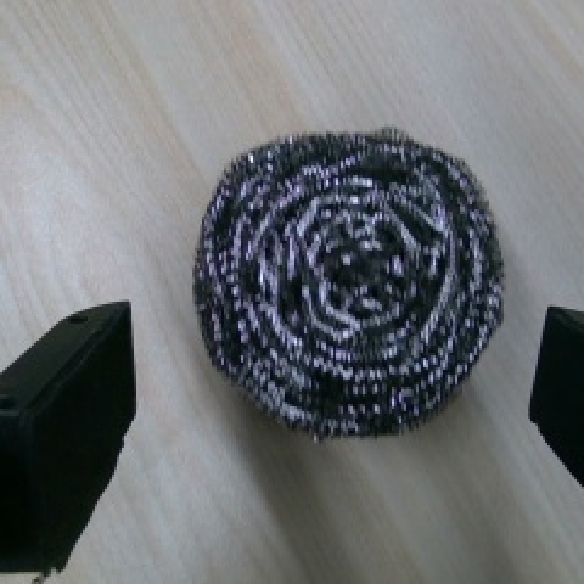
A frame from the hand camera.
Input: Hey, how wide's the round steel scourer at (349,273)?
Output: about 5.9cm
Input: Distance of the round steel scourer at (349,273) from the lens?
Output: about 9.8cm
